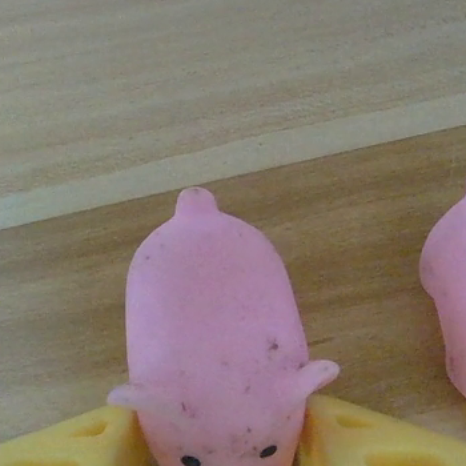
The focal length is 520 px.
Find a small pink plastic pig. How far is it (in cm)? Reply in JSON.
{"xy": [224, 376], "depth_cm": 7.3}
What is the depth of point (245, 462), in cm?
7.5
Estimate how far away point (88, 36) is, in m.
0.15
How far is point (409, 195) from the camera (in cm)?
11.8
